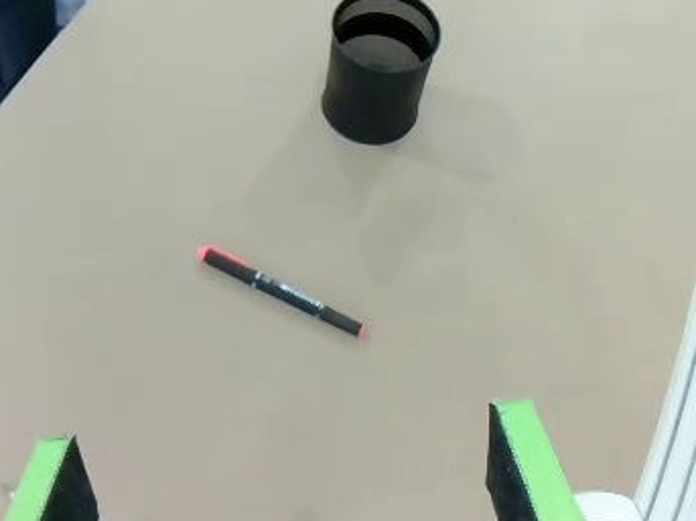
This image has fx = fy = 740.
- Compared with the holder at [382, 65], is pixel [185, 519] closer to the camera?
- Yep
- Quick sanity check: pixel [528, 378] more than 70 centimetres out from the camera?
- Nope
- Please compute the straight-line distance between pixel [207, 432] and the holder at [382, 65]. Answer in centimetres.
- Pixel [207, 432] and the holder at [382, 65] sit about 31.2 centimetres from each other.
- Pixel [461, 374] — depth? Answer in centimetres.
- Pixel [461, 374] has a depth from the camera of 53.3 centimetres.
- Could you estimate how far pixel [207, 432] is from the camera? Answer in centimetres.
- The depth of pixel [207, 432] is 49.7 centimetres.
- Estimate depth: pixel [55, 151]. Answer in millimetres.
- In this image, the depth of pixel [55, 151] is roughly 572 millimetres.
